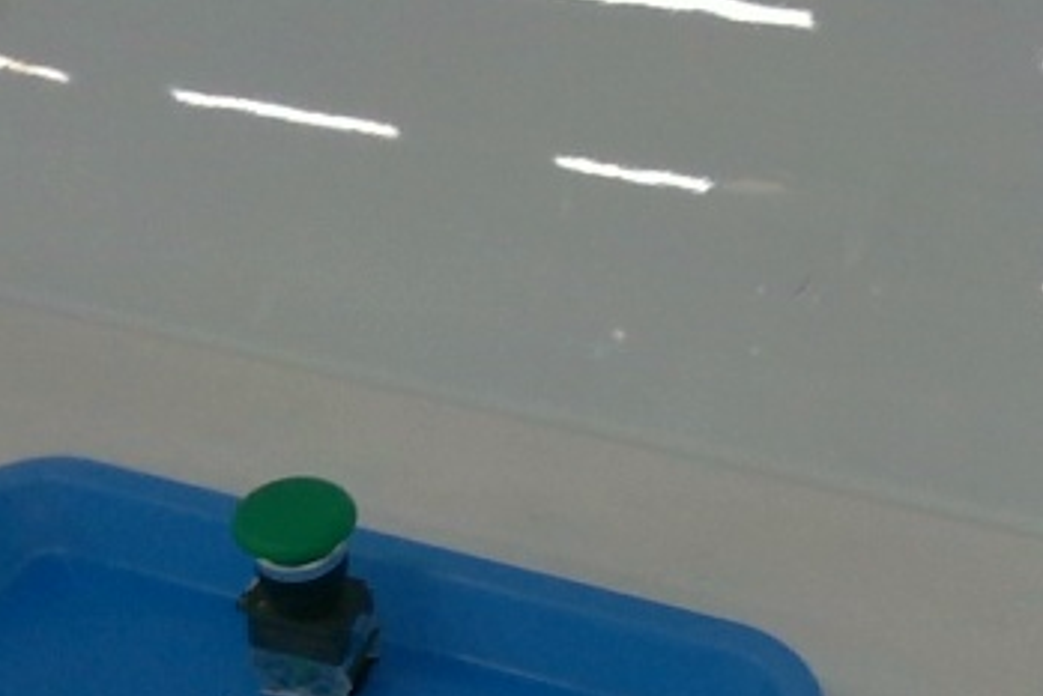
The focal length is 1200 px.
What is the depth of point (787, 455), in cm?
54.3
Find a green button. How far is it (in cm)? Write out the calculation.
Position in the image: (291, 521)
Edge pixels: (234, 522), (354, 522)
Apparent size = 354 - 234 = 120 px
Real size ≈ 3.6 cm
Depth = focal length · real size / apparent size = 1200 · 3.6 / 120 = 36.0 cm
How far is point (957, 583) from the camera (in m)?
0.479
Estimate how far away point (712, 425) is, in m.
0.548
